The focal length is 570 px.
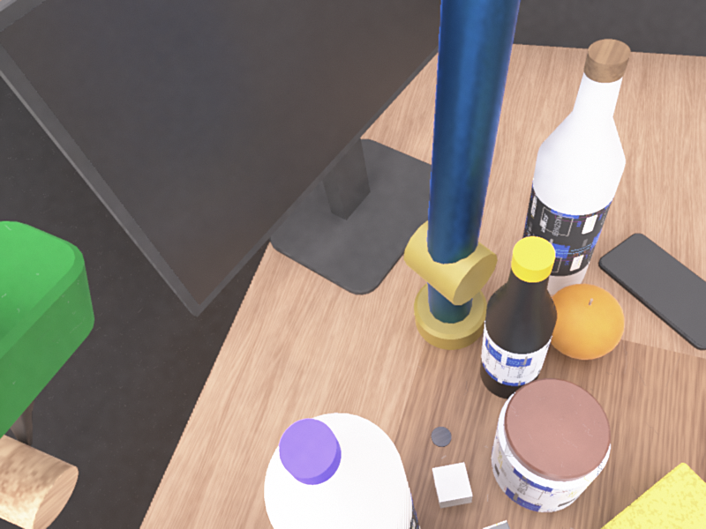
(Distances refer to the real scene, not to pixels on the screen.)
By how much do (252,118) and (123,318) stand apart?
334 millimetres

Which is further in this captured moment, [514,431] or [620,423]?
[620,423]

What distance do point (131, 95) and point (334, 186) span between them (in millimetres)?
332

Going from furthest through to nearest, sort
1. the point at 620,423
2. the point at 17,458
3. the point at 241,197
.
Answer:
the point at 620,423 → the point at 241,197 → the point at 17,458

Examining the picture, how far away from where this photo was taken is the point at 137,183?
431 mm

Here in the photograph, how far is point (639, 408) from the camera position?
578 millimetres

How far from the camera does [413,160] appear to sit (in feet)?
2.59

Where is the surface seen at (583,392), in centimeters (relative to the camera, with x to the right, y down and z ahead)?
(18.9, 10.5, 46.8)

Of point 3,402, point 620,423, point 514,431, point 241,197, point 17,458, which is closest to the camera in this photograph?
point 3,402

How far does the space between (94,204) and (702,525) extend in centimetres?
65.2

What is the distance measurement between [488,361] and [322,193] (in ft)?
1.12

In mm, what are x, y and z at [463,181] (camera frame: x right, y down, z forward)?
(85, -64, 440)

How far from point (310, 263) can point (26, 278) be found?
481mm

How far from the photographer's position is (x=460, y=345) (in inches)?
24.71

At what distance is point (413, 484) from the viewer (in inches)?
22.41

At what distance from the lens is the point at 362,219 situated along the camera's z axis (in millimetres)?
747

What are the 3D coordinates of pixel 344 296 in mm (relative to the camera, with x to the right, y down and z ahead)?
(-10, 39, 699)

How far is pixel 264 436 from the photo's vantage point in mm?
618

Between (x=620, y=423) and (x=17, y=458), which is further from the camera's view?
(x=620, y=423)

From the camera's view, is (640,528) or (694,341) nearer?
(640,528)

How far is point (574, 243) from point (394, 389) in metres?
0.24

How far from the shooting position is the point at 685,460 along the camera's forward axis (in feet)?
1.79

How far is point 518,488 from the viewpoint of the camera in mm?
498
